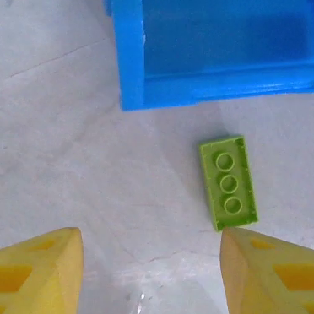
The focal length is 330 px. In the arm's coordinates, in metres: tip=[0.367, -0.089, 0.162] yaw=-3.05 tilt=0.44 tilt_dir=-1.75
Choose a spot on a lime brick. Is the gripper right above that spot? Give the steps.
Lime brick: pixel (228, 181)
Where the gripper would land: (125, 163)
Error right in the picture: about 0.072 m
Error up in the picture: about -0.015 m
Picture right, in the arm's axes = (cos(yaw), sin(yaw)) = (cos(-3.05), sin(-3.05)) = (-0.996, -0.091)
Picture up, in the arm's axes = (-sin(yaw), cos(yaw)) = (0.091, -0.996)
Move = error right * picture right + error up * picture up = 0.072 * (-0.996, -0.091) + (-0.015) * (0.091, -0.996) = (-0.073, 0.008) m
Target = tip + move = (0.367, -0.089) + (-0.073, 0.008) = (0.294, -0.081) m
Length of the move = sqrt((-0.073)^2 + 0.008^2) = 0.073 m
Lined up (within 0.02 m)? 0.073 >= 0.02, so no
